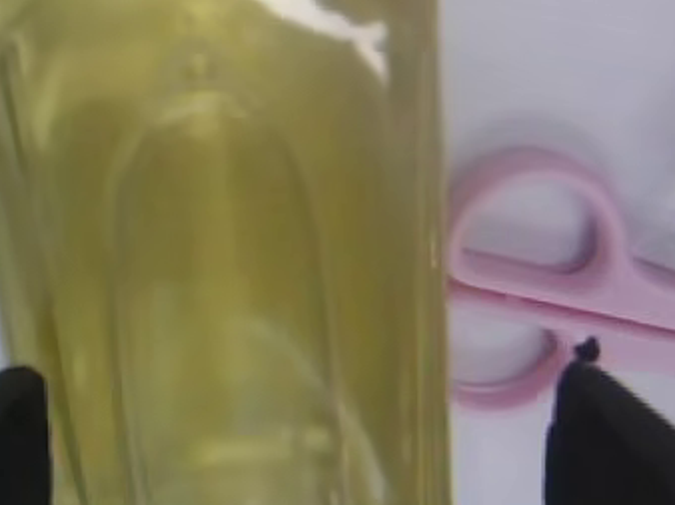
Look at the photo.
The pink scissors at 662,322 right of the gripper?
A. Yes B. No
A.
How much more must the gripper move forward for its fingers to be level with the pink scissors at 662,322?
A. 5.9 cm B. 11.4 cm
A.
